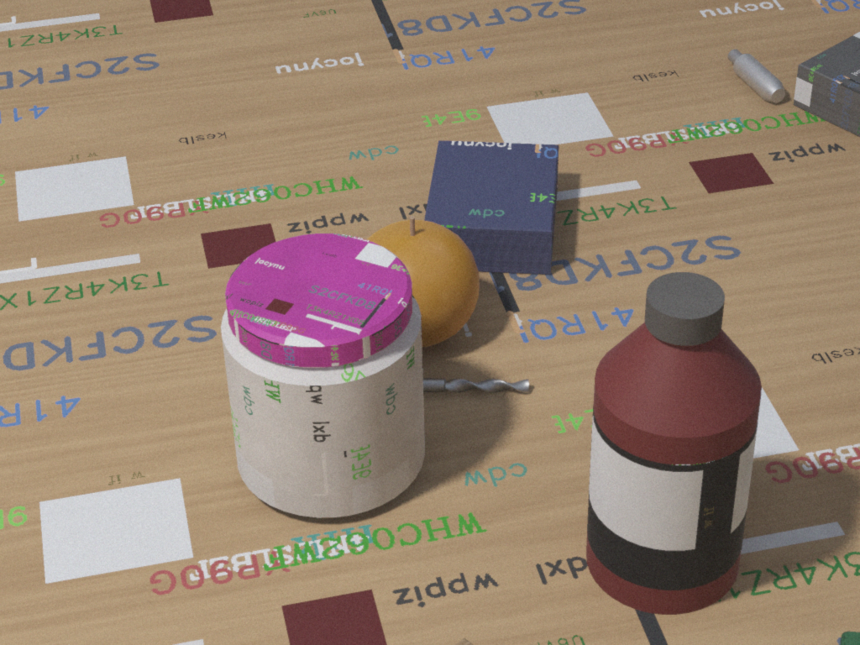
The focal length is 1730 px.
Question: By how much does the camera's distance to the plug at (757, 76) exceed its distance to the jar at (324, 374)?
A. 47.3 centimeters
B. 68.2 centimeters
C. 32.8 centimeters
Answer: C

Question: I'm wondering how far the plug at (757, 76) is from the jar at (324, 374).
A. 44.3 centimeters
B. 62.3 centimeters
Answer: A

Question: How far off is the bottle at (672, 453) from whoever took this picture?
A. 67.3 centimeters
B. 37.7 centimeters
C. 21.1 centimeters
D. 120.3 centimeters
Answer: A

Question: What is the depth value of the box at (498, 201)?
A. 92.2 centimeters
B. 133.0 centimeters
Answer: A

